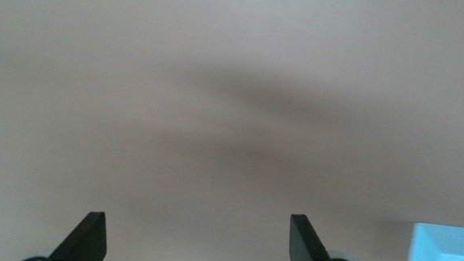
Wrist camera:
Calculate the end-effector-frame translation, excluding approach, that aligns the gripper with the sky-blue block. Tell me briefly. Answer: Slide 266mm to the right and 131mm down.
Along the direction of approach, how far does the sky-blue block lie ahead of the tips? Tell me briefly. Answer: Around 183mm to go.
